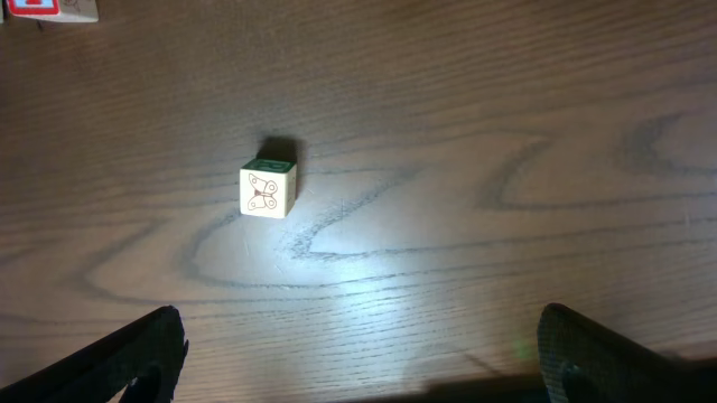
### Right or left: which way to slide the gripper toward the block @ (267, 175)?
Left.

### How far forward along the gripper's pointing direction does the block @ (267, 175) sit relative to the gripper's fingertips (cm)?
13.8 cm.

